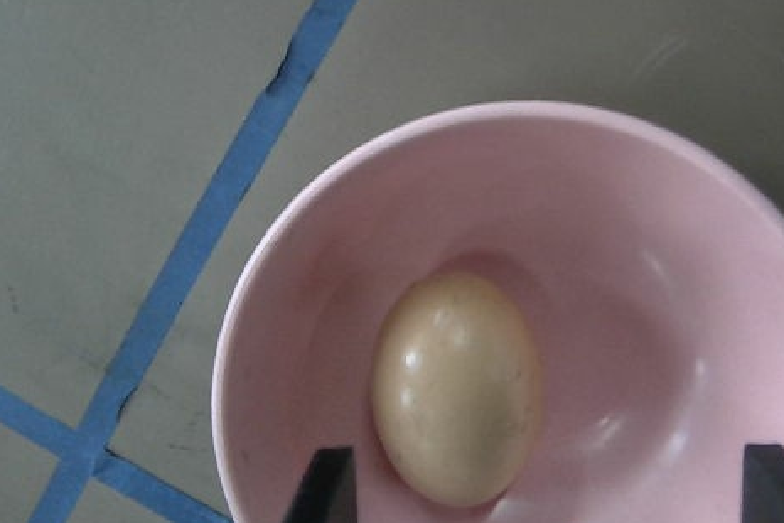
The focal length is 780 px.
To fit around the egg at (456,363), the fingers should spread 42 mm.
